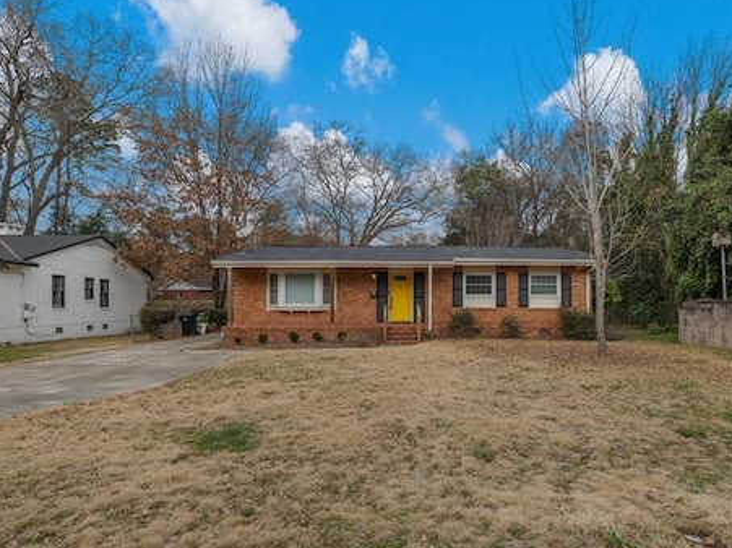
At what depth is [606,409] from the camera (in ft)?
18.1

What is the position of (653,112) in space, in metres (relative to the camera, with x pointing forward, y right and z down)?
(19.87, 12.69, -7.09)

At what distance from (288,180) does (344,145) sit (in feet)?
13.6

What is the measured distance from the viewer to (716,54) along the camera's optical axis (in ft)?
62.8

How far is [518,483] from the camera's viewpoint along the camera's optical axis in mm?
3416

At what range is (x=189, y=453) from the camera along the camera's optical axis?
14.1ft

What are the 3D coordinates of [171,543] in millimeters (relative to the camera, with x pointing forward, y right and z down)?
(2734, -1135, 1593)

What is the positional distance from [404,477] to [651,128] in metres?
21.6

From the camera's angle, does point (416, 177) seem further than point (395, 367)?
Yes

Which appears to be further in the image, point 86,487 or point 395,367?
point 395,367

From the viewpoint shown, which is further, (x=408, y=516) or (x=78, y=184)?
(x=78, y=184)

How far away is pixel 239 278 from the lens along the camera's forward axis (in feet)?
50.3

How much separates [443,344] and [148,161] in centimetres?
1478

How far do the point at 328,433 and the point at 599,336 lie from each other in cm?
800

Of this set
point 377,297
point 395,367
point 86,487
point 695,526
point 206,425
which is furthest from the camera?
point 377,297

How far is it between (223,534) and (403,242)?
28.5 m

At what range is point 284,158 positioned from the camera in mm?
27930

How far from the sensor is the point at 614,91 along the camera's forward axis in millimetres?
10141

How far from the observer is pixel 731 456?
12.8ft

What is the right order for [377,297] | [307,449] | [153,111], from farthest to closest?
[153,111] → [377,297] → [307,449]

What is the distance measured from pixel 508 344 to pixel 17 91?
24.7 meters

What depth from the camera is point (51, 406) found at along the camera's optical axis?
6.49 meters

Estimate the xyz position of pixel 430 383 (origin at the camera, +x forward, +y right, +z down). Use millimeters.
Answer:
(7144, 1041, 1732)
